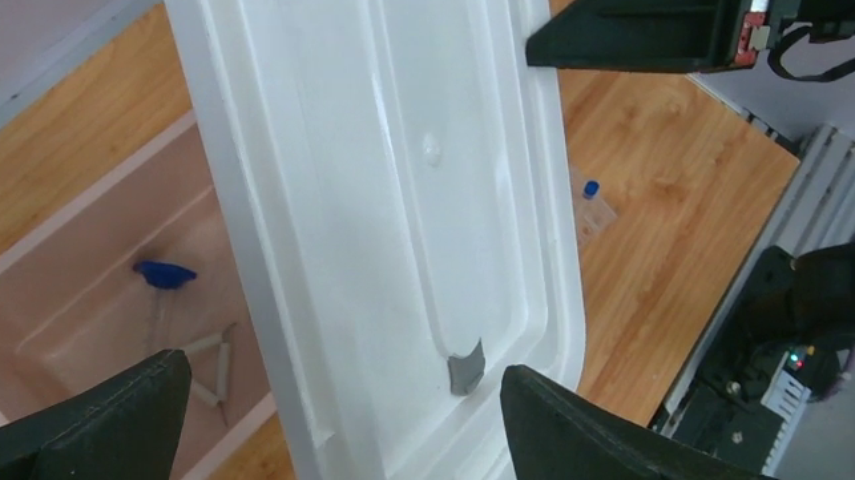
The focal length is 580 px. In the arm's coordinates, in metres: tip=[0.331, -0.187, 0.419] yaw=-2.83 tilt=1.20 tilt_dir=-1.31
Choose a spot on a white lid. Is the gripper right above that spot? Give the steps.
White lid: at (378, 112)
Where the gripper would land: (331, 384)
Error right in the picture ≈ 0.014 m
Error up in the picture ≈ 0.095 m
Picture right, in the arm's axes = (cos(yaw), sin(yaw)) = (cos(-2.83), sin(-2.83)) = (-0.952, -0.307)
Picture up, in the arm's axes = (-sin(yaw), cos(yaw)) = (0.307, -0.952)
Move = error right · picture right + error up · picture up = 0.014 · (-0.952, -0.307) + 0.095 · (0.307, -0.952) = (0.016, -0.095) m
Goal = tip + move = (0.331, -0.187) + (0.016, -0.095) = (0.347, -0.282) m
Length of the move = √(0.016² + (-0.095)²) = 0.096 m
Lined up (within 0.02 m)? 0.096 ≥ 0.02, so no
